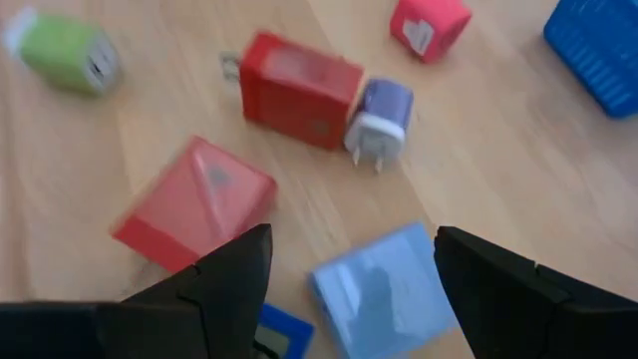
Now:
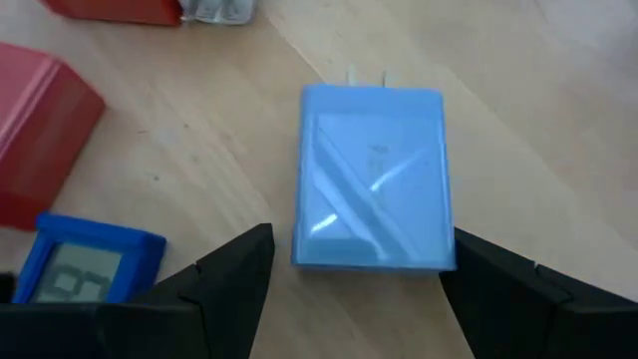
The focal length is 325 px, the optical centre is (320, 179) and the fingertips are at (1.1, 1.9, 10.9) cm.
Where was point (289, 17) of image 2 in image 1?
[415, 166]
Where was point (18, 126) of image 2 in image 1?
[241, 226]
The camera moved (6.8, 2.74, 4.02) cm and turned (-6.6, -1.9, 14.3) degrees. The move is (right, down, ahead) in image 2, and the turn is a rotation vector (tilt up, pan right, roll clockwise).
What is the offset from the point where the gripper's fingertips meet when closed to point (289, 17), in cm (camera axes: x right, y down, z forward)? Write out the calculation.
Same point in image 1: (415, 166)
Lens distortion: small
With the camera's turn undone = (415, 166) rotated by (6.6, 1.9, -14.3) degrees = (417, 103)
Shift in x = 417 − 289 = 128 px
Pixels from centre = 417 − 320 = 97 px
Depth = (focal length × move right − pixels from centre × move ahead) / shift = (325 × 6.8 − 97 × 4.02) / 128 = (2210 − 389.94) / 128 = 1820.06 / 128 = 14.2 cm
Right of the camera = (x − centre x) × depth / focal length = (289 − 320) × 14.2 / 325 = -1.4 cm
Down from the camera = (y − centre y) × depth / focal length = (17 − 179) × 14.2 / 325 = -7.1 cm
From the fingertips = (right, down, depth) − fingertips = (-1.4, -7.1, 14.2) − (1.1, 1.9, 10.9) = (-2.5, -9.0, 3.3) cm
Is that point where the fingertips would close? no
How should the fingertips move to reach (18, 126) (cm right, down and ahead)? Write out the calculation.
Same point in image 1: (241, 226)
Lens distortion: small
With the camera's turn undone = (241, 226) rotated by (6.6, 1.9, -14.3) degrees = (262, 205)
Shift in x = 262 − 18 = 244 px
Pixels from centre = 262 − 320 = -58 px
Depth = (focal length × move right − pixels from centre × move ahead) / shift = (325 × 6.8 − (-58) × 4.02) / 244 = (2210 − (-233.16)) / 244 = 2443.16 / 244 = 10.0 cm
Right of the camera = (x − centre x) × depth / focal length = (18 − 320) × 10.0 / 325 = -9.3 cm
Down from the camera = (y − centre y) × depth / focal length = (126 − 179) × 10.0 / 325 = -1.6 cm
From the fingertips = (right, down, depth) − fingertips = (-9.3, -1.6, 10.0) − (1.1, 1.9, 10.9) = (-10.4, -3.5, -0.9) cm
Is that point where the fingertips would close? no
